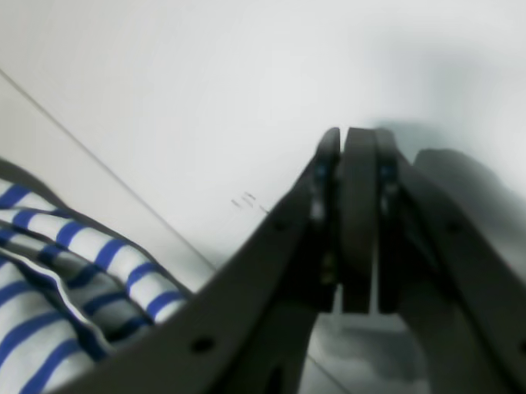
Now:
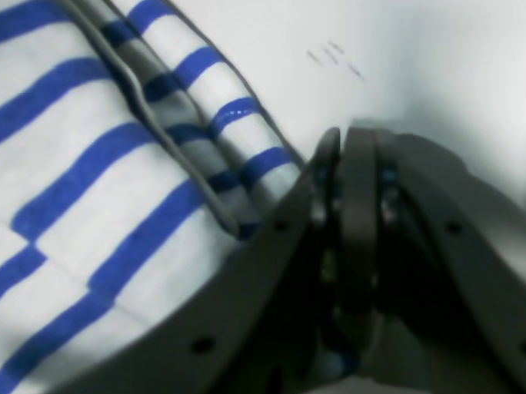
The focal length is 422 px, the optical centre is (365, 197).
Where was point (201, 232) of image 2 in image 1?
hidden
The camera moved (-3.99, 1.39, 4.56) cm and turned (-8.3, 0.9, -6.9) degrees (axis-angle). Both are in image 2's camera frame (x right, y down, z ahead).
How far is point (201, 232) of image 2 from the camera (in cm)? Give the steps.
In image 1: hidden, so can't triangulate
Estimated depth ≈ 11.4 cm
